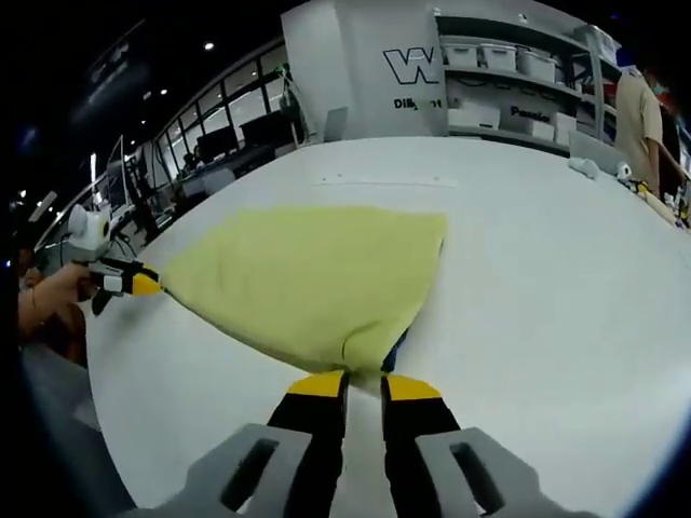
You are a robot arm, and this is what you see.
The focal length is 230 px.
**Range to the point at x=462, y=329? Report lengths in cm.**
14.3 cm

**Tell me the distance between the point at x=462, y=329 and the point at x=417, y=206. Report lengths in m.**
0.198 m

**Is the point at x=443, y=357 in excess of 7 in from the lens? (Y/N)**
N

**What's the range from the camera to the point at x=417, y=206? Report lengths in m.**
0.294 m

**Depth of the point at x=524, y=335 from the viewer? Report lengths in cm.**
12.6 cm

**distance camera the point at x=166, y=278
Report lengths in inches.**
10.1 in

